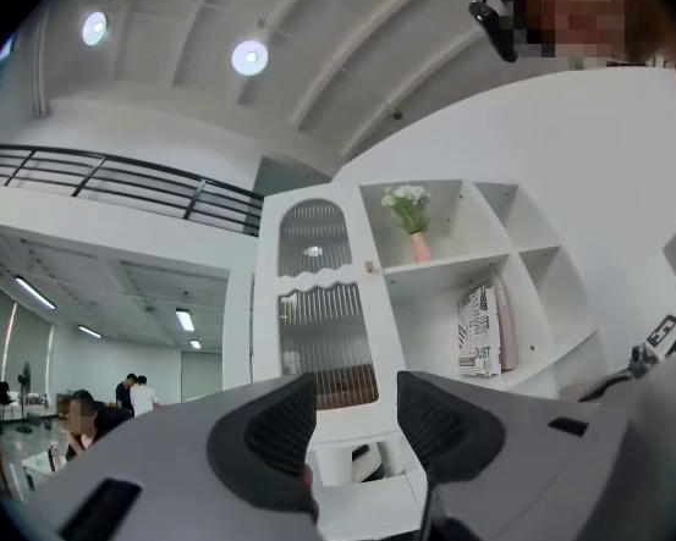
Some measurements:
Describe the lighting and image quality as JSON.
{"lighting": "bright indoor ceiling lights", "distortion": "strong fisheye", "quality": "slightly soft, with some pixelated areas"}
Tell me if the point at (x=234, y=185) is nearer to the camera than 600 cm.
yes
Find the real distance, not the image one, between the point at (x=187, y=237) and the knob near (x=368, y=266). No need to be exact.
195 cm
Depth check: which is nearer the camera, the knob near (x=368, y=266) or the point at (x=187, y=237)?
the knob near (x=368, y=266)
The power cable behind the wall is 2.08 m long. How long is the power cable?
2.08 m
Assess if the point at (x=433, y=232) is at a larger distance from the camera than the point near (x=324, y=338).
yes
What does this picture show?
A wide-angle view past dark gripper jaws shows a white cabinet with a ribbed-glass door and open shelves, in a large room with a few people in the background.
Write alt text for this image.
A gripper's view of a white cabinet holding a flower vase and books in a high-ceilinged room.
